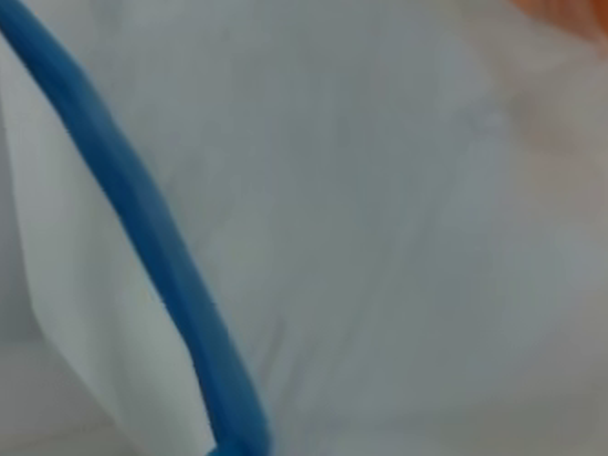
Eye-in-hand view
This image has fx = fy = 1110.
How far does the spot at (490, 305) lie from the point of view of this shot? (in centimetres) Digits only.
Answer:
31.0
Find the distance between the spot at (106, 367) and the camera. (in centimetres) Digits only.
Answer:
68.7
Answer this for the image: the spot at (470, 247) closer to the camera than the spot at (72, 285)?
Answer:
yes
Tell me the distance between the spot at (490, 305) and the spot at (75, 329). (in centimetres) Digits only.
Answer:
47.7
Quick one: depth of the spot at (72, 307)? (in centimetres) Digits only.
Answer:
73.6
distance from camera to the spot at (73, 305)? (in centimetres) Digits only.
Answer:
72.9
Could you estimate how far the spot at (75, 329) is from the camera? (in centimetres) Digits only.
Answer:
73.9
For the log: distance between the spot at (72, 307) and the spot at (73, 305)? (in centimetres) Digits only.
Answer:
0.7
